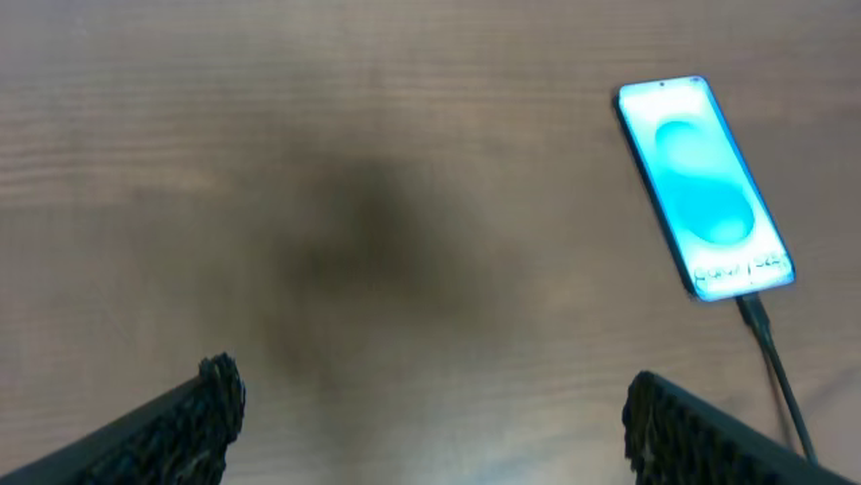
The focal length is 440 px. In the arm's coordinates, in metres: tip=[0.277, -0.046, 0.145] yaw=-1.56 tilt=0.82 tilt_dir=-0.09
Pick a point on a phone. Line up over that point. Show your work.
Phone: at (733, 262)
Spot straight below the gripper: (400, 404)
Gap right in the image ≈ 0.214 m
Gap up in the image ≈ 0.088 m
Image right, in the arm's axes = (cos(yaw), sin(yaw)) = (cos(-1.56), sin(-1.56)) = (0.011, -1.000)
Image up, in the arm's axes = (-sin(yaw), cos(yaw)) = (1.000, 0.011)
Move = gap right × image right + gap up × image up = 0.214 × (0.011, -1.000) + 0.088 × (1.000, 0.011) = (0.090, -0.213) m
Target = tip + move = (0.277, -0.046) + (0.090, -0.213) = (0.367, -0.259) m
Distance to move = √(0.090² + (-0.213)²) = 0.231 m
Lined up before the move (within 0.02 m)? 0.231 ≥ 0.02, so no
